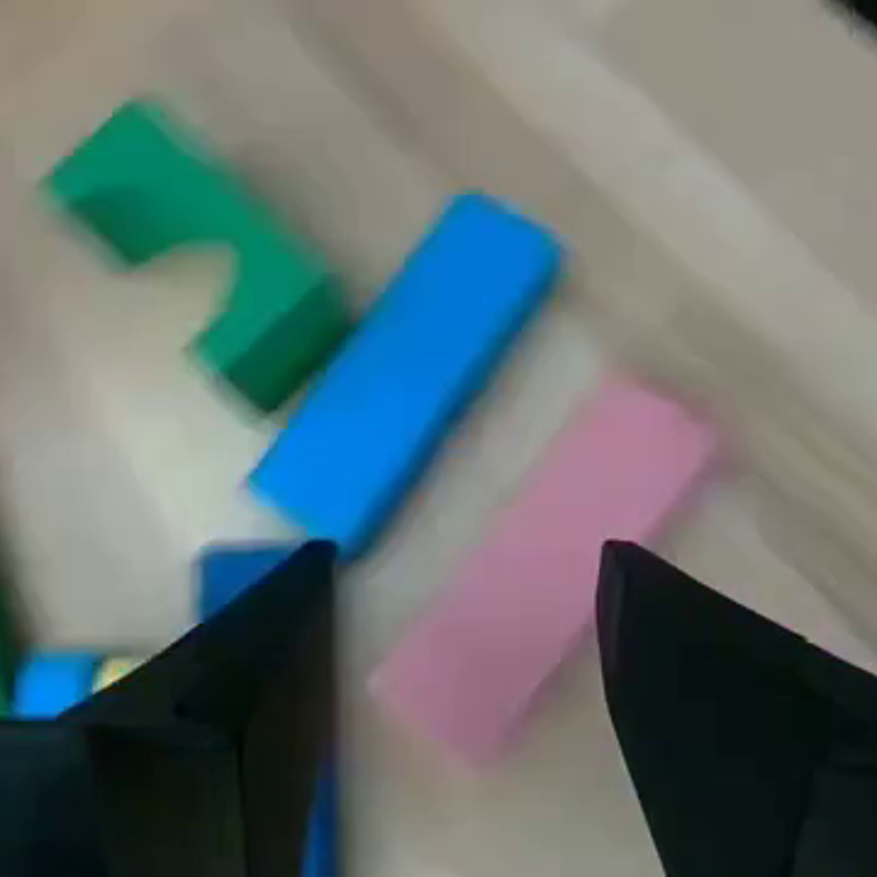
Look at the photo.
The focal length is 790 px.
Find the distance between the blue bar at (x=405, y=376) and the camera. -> approx. 15.3 cm
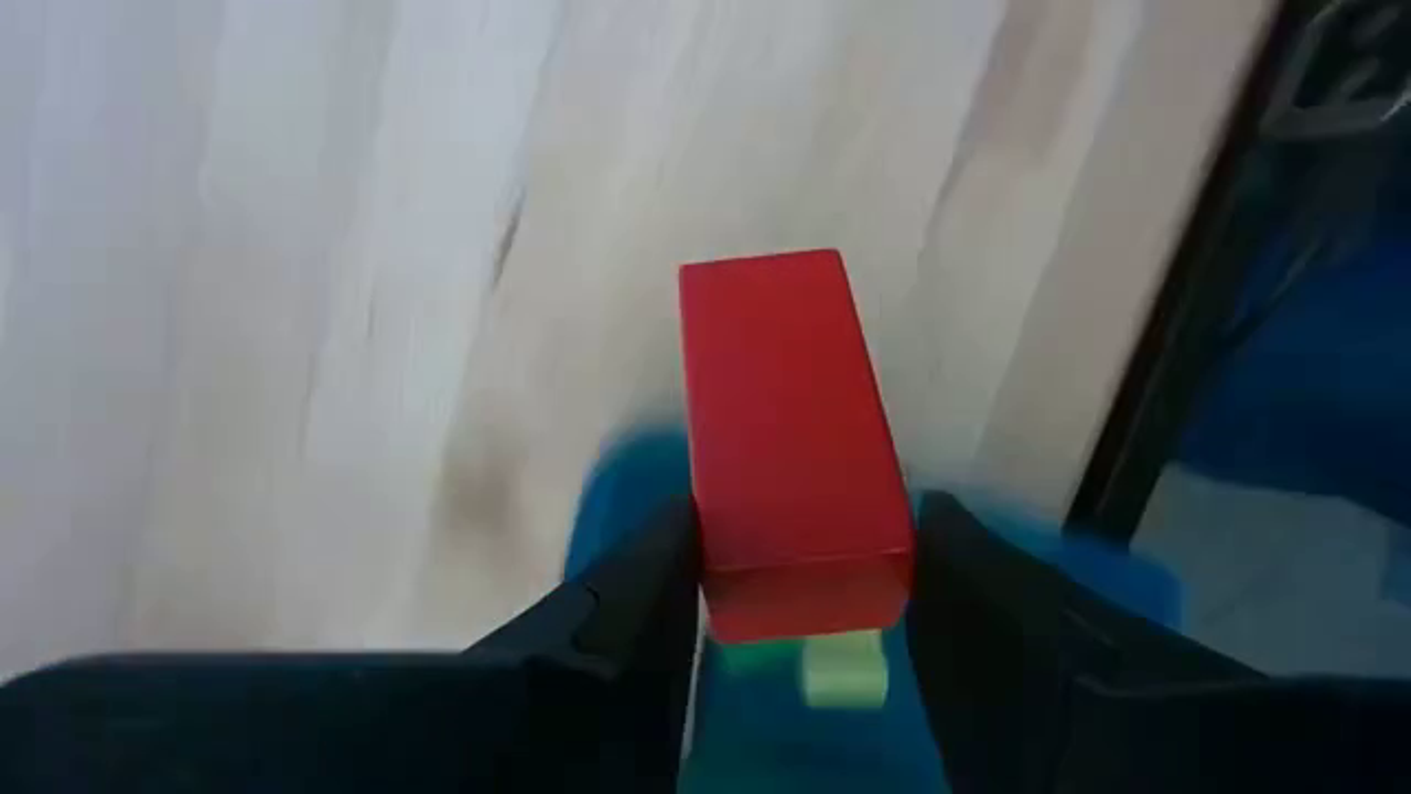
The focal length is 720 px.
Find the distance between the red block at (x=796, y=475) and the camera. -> approx. 10.1 cm
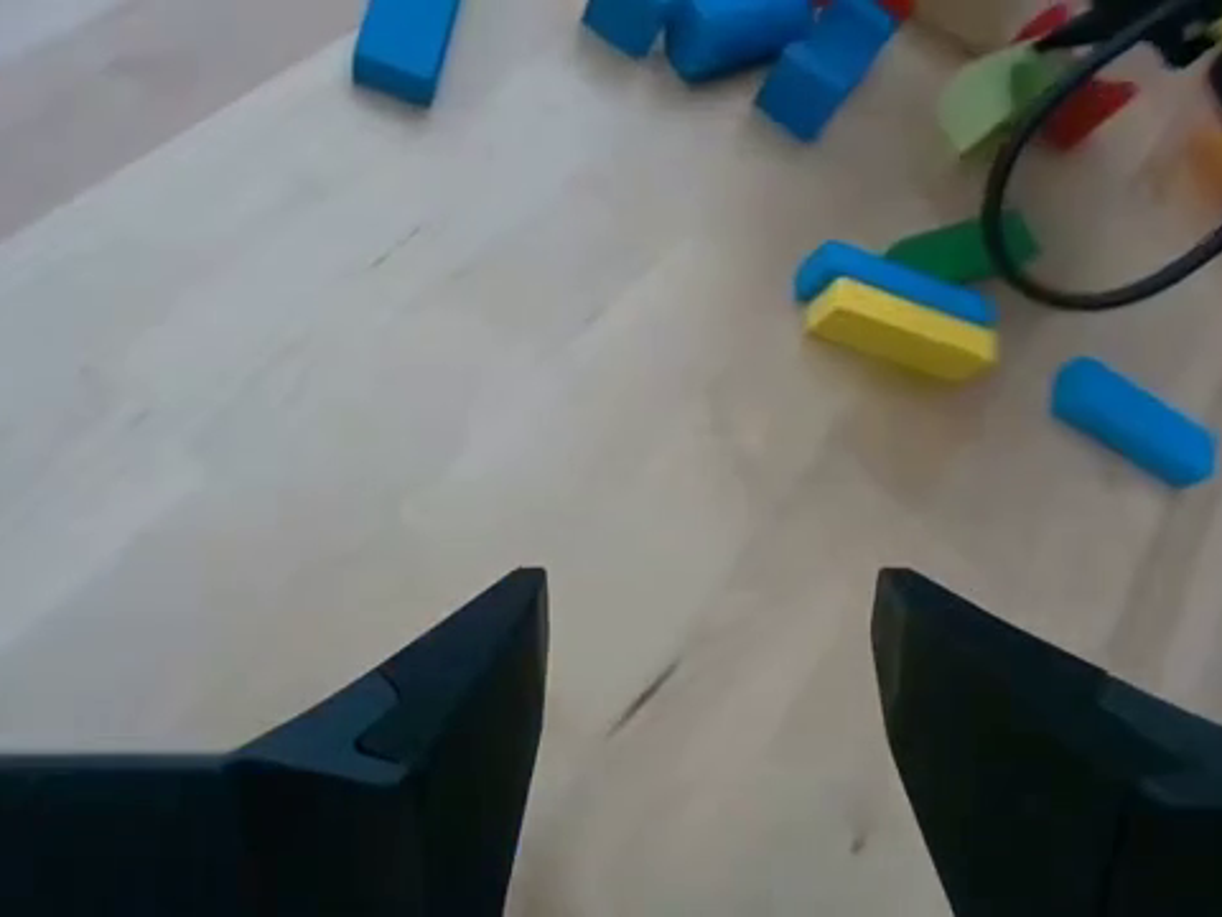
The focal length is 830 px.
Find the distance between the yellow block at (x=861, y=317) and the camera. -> approx. 31.1 cm
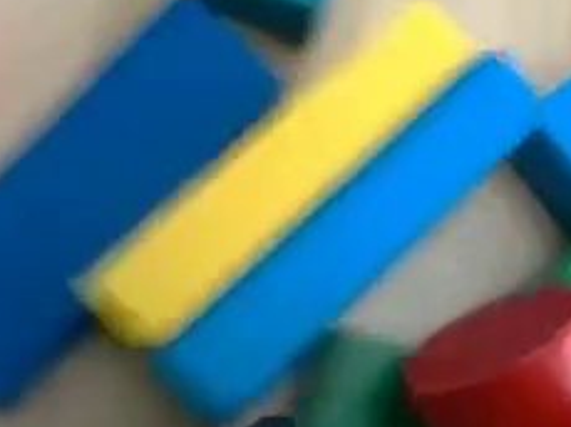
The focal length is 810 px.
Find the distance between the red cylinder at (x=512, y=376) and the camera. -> approx. 10.6 cm
